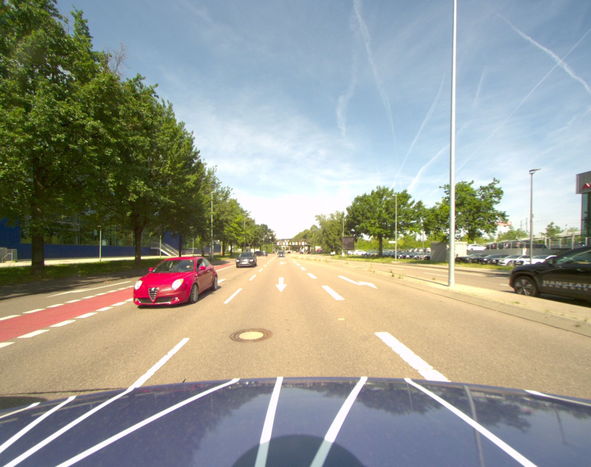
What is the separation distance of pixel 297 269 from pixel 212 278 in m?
11.4

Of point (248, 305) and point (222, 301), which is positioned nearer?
point (248, 305)

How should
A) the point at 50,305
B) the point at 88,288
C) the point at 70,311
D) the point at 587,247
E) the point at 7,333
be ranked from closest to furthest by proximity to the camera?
the point at 7,333
the point at 70,311
the point at 50,305
the point at 88,288
the point at 587,247

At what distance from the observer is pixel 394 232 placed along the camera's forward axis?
148 feet

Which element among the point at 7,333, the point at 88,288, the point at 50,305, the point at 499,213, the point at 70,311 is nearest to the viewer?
the point at 7,333

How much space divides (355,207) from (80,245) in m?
42.9

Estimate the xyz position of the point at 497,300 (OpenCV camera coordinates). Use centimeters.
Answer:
(533, 179, 679)

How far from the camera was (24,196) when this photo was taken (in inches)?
494

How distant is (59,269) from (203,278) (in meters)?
18.8

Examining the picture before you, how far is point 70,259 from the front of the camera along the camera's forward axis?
2985cm

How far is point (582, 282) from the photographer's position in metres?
6.21

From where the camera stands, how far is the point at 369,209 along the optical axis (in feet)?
148

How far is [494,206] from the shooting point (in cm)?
2531

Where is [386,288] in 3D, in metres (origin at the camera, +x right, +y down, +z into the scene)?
(3.61, 2.22, 9.99)

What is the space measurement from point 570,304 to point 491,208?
22.6 m

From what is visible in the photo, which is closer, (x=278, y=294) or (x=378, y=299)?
(x=378, y=299)

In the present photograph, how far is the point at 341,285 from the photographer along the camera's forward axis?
11.3 metres

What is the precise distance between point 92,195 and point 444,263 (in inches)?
1240

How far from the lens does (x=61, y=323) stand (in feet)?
18.8

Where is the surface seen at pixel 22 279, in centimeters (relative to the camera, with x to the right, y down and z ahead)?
(-1522, 253, 1277)

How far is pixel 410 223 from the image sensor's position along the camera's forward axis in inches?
1839

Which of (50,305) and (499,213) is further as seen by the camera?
(499,213)

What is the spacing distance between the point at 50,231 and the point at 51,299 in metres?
6.95
